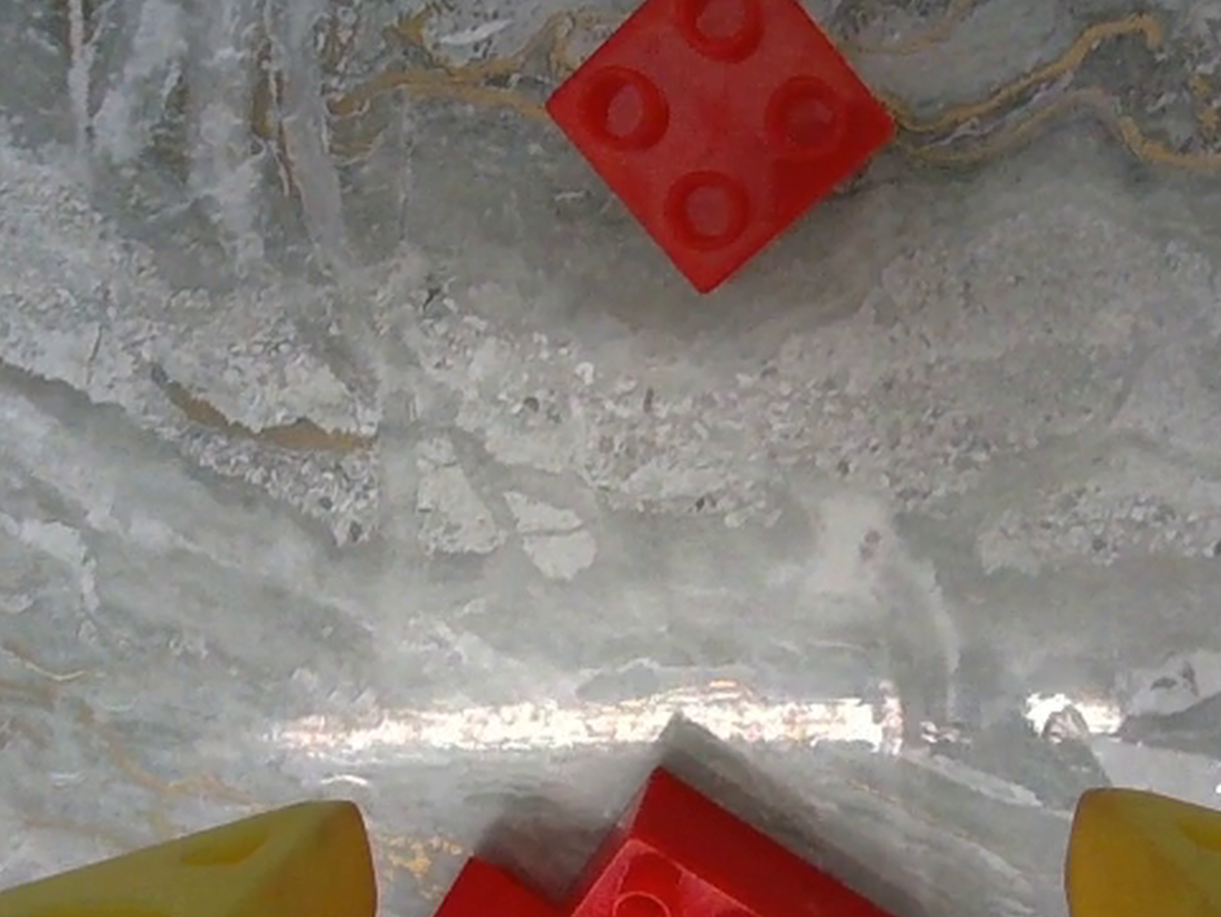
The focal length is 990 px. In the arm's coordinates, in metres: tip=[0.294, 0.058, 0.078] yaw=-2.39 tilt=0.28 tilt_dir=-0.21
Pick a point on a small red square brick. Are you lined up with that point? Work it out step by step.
Small red square brick: at (715, 107)
Going straight down, the gripper lands at: (783, 605)
Gap right in the picture ≈ -0.006 m
Gap up in the picture ≈ 0.071 m
Picture right, in the arm's axes = (cos(yaw), sin(yaw)) = (cos(-2.39), sin(-2.39)) = (-0.731, -0.683)
Picture up, in the arm's axes = (-sin(yaw), cos(yaw)) = (0.683, -0.731)
Move = gap right × picture right + gap up × picture up = -0.006 × (-0.731, -0.683) + 0.071 × (0.683, -0.731) = (0.053, -0.048) m
New position = tip + move = (0.294, 0.058) + (0.053, -0.048) = (0.347, 0.010) m
Length of the move = √(0.053² + (-0.048)²) = 0.072 m
Lined up (within 0.02 m)? 0.072 ≥ 0.02, so no
